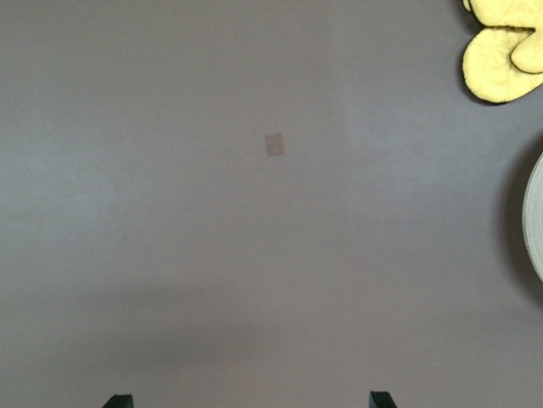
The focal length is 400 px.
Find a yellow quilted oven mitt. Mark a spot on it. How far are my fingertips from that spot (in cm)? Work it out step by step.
Where the fingertips would meet: pixel (253, 400), depth ≈ 16.4 cm
Yellow quilted oven mitt: pixel (495, 81), depth ≈ 51.9 cm
Ahead = object depth − fingertip depth = 51.9 − 16.4 = 35.5 cm
Right of the fingertips ≈ 29.6 cm
Down from the fingertips ≈ -28.5 cm
Total distance = √(ahead² + right² + down²) = √(35.5² + 29.6² + (-28.5)²) = 54.3 cm
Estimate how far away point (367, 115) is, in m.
0.545
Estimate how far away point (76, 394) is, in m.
0.604
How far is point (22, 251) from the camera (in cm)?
58.7
